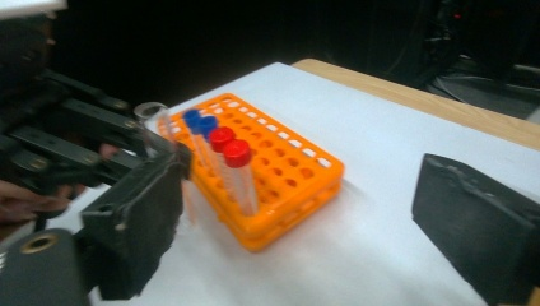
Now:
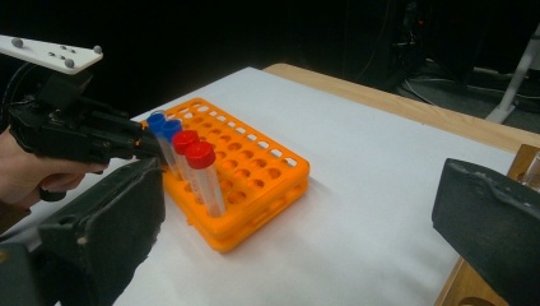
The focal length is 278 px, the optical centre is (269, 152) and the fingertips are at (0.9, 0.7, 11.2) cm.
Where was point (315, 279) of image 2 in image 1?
[347, 285]
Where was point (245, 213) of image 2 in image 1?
[277, 213]
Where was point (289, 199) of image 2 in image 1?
[321, 200]
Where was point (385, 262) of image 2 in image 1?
[416, 268]
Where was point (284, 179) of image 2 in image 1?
[318, 179]
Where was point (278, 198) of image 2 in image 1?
[311, 199]
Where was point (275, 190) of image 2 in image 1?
[308, 191]
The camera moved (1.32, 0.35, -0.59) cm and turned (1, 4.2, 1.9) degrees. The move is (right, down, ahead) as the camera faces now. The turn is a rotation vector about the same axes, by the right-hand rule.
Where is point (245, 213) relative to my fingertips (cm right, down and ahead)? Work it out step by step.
Same point in image 1: (277, 213)
Lens distortion: small
Without the rotation = (277, 213) rotated by (-1, -4.2, -1.9) degrees = (259, 218)
Shift in x = 259 - 245 = 14 px
Pixels from centre = 259 - 269 = -10 px
Depth = (focal length * move right - pixels from centre * move ahead) / shift = (278 * 1.32 - (-10) * (-0.59)) / 14 = (366.96 - 5.9) / 14 = 361.06 / 14 = 25.8 cm
Right of the camera = (x - centre x) * depth / focal length = (245 - 269) * 25.8 / 278 = -2.2 cm
Down from the camera = (y - centre y) * depth / focal length = (213 - 152) * 25.8 / 278 = 5.7 cm
Offset = (right, down, depth) - fingertips = (-2.2, 5.7, 25.8) - (0.9, 0.7, 11.2) = (-3.1, 5.0, 14.6) cm
Between the fingers? no
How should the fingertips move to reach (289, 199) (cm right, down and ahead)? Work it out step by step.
Same point in image 1: (321, 200)
Lens distortion: small
Without the rotation = (321, 200) rotated by (-1, -4.2, -1.9) degrees = (302, 203)
Shift in x = 302 - 289 = 13 px
Pixels from centre = 302 - 269 = 33 px
Depth = (focal length * move right - pixels from centre * move ahead) / shift = (278 * 1.32 - 33 * (-0.59)) / 13 = (366.96 - (-19.47)) / 13 = 386.43 / 13 = 29.7 cm
Right of the camera = (x - centre x) * depth / focal length = (289 - 269) * 29.7 / 278 = 2.1 cm
Down from the camera = (y - centre y) * depth / focal length = (199 - 152) * 29.7 / 278 = 5.0 cm
Offset = (right, down, depth) - fingertips = (2.1, 5.0, 29.7) - (0.9, 0.7, 11.2) = (1.2, 4.3, 18.5) cm
Between the fingers? no
